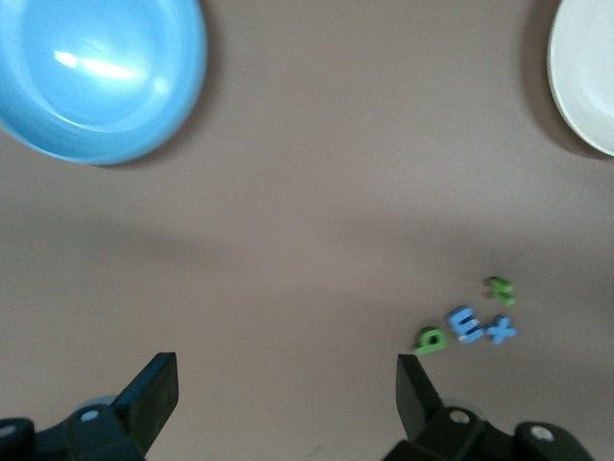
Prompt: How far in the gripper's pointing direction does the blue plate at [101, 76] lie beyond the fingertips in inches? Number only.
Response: 6.9

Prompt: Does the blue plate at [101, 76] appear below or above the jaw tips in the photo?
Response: above

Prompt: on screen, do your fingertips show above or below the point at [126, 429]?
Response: above

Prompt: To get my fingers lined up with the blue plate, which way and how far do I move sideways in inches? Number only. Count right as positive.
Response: -6.8

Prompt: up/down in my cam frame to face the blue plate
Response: up

